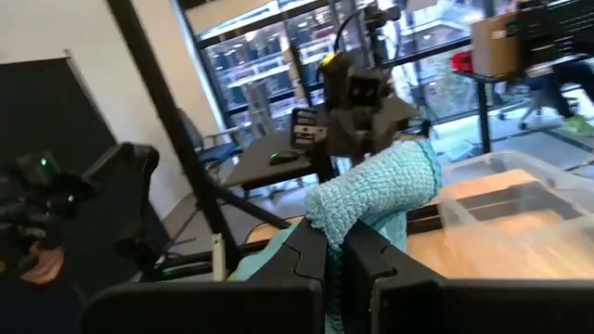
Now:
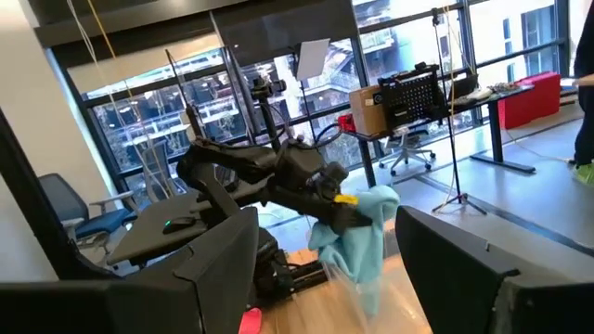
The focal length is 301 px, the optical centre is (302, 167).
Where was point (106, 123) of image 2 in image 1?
[214, 65]
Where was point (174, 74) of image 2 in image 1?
[279, 11]
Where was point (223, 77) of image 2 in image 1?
[321, 15]
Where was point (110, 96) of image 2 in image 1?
[221, 36]
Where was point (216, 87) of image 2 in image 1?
[314, 27]
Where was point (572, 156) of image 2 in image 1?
out of view
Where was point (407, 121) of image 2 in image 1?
[549, 58]
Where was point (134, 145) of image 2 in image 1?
[237, 86]
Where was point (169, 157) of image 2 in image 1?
[269, 97]
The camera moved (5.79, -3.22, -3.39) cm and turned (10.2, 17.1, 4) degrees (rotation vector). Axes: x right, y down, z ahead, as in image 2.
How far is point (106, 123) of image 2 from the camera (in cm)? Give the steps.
In image 1: (214, 65)
Lens distortion: small
Corrected for the turn = (214, 65) rotated by (-10.2, -17.1, -4) degrees = (104, 122)
Disparity in x = 104 - 106 = -2 px, too small to triangulate
Depth: about 335.5 cm
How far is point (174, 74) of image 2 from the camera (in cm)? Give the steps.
In image 1: (279, 11)
Lens distortion: small
Corrected for the turn = (279, 11) rotated by (-10.2, -17.1, -4) degrees = (179, 71)
Disparity in x = 179 - 174 = 5 px, too small to triangulate
Depth: about 338.4 cm
